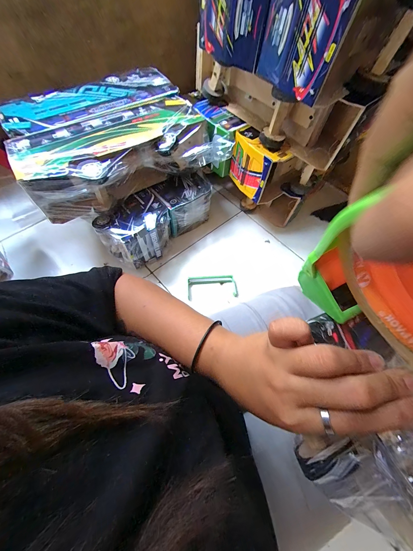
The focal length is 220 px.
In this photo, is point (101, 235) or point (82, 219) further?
point (82, 219)

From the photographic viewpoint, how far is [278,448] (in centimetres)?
34.8

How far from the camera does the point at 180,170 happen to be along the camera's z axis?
636 millimetres

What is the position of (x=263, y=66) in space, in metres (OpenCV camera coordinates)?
(0.108, -0.395, 0.413)

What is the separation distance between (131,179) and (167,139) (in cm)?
13.3

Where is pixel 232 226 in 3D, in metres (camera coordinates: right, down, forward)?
(0.092, -0.170, 0.760)

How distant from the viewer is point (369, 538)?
1.401ft

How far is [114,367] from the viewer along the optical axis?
0.627 feet

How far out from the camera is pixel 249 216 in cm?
78.9

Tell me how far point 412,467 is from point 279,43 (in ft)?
1.84

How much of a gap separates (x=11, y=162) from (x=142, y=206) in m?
0.28

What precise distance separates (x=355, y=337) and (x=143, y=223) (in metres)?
0.52

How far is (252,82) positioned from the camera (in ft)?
1.79

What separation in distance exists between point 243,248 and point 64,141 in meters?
0.55

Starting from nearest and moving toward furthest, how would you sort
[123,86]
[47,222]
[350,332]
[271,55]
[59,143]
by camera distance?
[350,332] → [271,55] → [59,143] → [123,86] → [47,222]

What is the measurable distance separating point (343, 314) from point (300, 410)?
0.07m

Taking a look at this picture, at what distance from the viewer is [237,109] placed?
629 mm

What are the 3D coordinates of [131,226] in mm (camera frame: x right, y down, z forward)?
(-190, -124, 556)

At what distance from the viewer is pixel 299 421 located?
0.14m

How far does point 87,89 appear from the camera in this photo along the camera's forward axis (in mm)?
573

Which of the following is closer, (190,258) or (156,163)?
(156,163)

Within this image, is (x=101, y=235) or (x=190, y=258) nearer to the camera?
(x=101, y=235)

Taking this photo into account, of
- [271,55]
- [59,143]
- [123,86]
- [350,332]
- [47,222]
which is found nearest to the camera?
[350,332]
